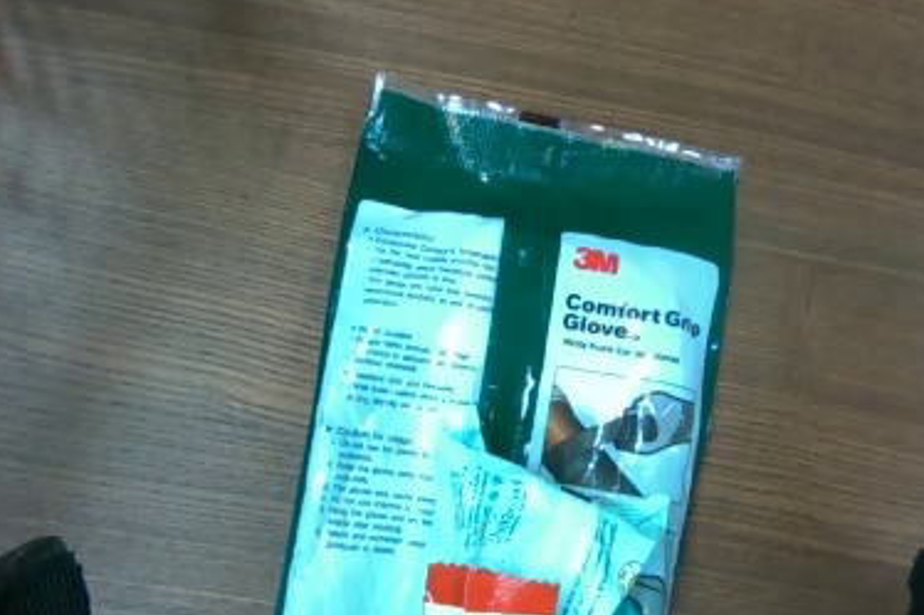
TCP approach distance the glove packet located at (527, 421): 5.9 in
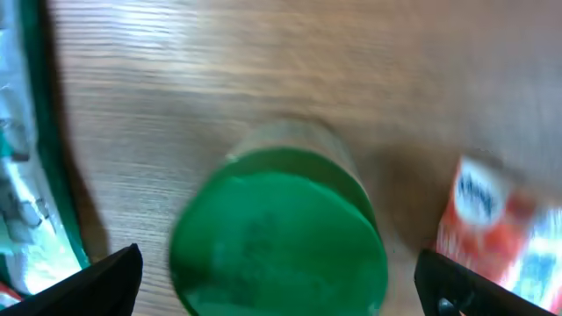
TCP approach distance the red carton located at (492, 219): 0.9 in
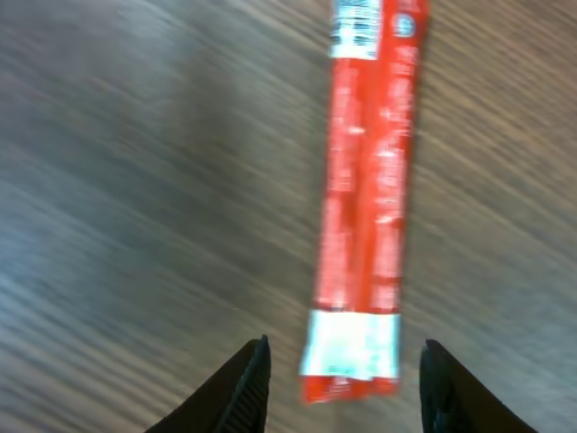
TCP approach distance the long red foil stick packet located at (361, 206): 2.1 in
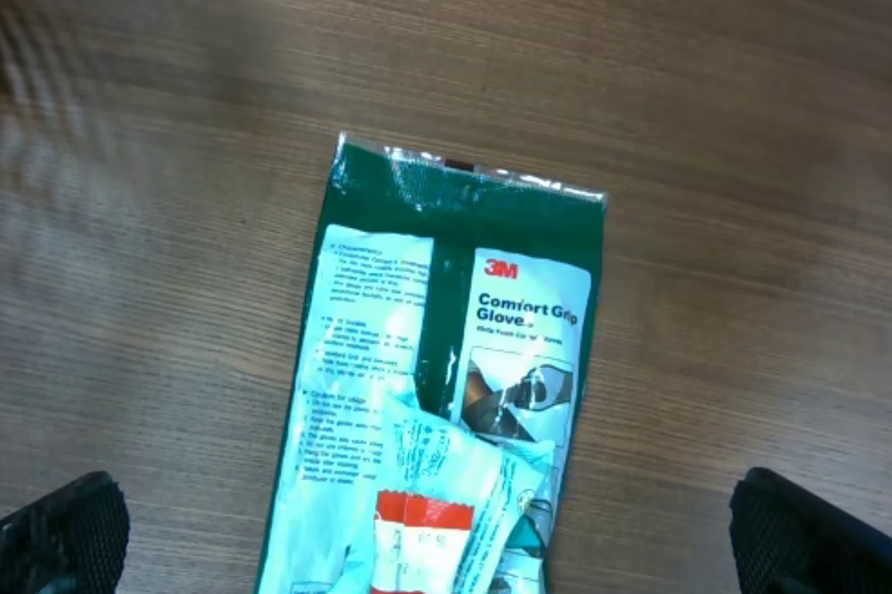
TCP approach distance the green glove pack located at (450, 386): 5.9 in
